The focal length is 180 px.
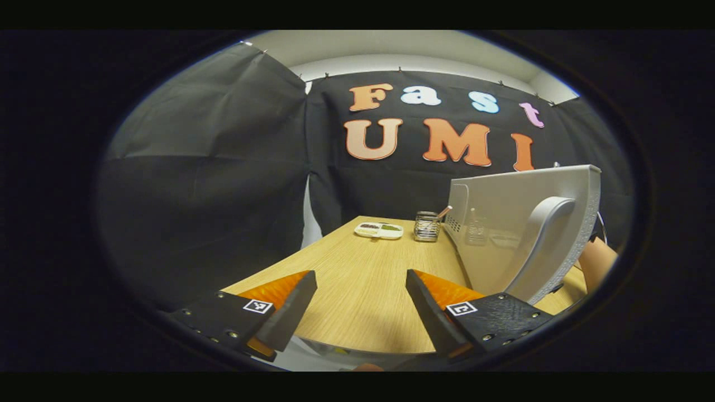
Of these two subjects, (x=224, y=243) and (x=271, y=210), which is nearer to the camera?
(x=224, y=243)

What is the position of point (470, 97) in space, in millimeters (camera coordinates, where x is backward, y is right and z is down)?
(-742, 682, -741)

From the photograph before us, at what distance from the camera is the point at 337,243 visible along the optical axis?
495 millimetres

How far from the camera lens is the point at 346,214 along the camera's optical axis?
1.076 meters

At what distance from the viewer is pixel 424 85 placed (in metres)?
0.808

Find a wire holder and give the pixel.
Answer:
(427, 226)

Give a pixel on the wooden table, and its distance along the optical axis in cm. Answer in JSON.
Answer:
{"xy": [363, 296], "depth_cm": 26.0}

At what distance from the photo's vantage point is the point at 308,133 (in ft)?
3.351

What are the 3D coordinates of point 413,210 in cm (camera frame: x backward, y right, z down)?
(-94.9, 29.7, 3.6)

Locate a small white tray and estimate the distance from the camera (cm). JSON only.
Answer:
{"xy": [380, 229], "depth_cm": 60.9}

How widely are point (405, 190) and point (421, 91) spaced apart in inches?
27.76

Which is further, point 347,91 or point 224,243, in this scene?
point 347,91

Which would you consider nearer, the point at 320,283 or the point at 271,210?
the point at 320,283

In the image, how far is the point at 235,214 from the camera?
0.621 meters

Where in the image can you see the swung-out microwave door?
(497, 223)

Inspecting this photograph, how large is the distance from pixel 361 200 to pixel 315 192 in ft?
0.978

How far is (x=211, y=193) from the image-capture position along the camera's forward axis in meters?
0.502

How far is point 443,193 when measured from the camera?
87.9cm

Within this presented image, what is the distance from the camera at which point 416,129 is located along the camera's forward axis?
2.808ft

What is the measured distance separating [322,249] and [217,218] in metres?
0.471

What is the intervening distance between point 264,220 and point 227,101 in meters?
0.668
